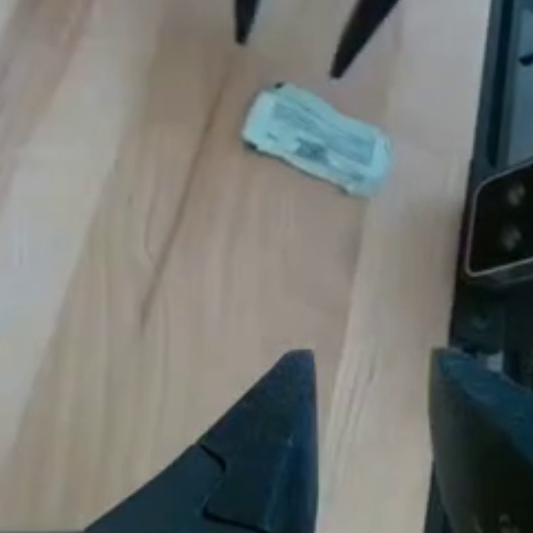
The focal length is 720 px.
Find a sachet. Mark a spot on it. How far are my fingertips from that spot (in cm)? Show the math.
Where the fingertips would meet: at (368, 371), depth: about 11.0 cm
Sachet: at (315, 138), depth: about 26.2 cm
Ahead = object depth - fingertip depth = 26.2 - 11.0 = 15.2 cm
Right of the fingertips: about -0.5 cm
Down from the fingertips: about -5.8 cm
Total distance = sqrt(ahead^2 + right^2 + down^2) = sqrt(15.2^2 + (-0.5)^2 + (-5.8)^2) = 16.3 cm
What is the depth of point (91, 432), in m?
0.201
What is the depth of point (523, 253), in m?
0.250
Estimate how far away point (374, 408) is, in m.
0.244
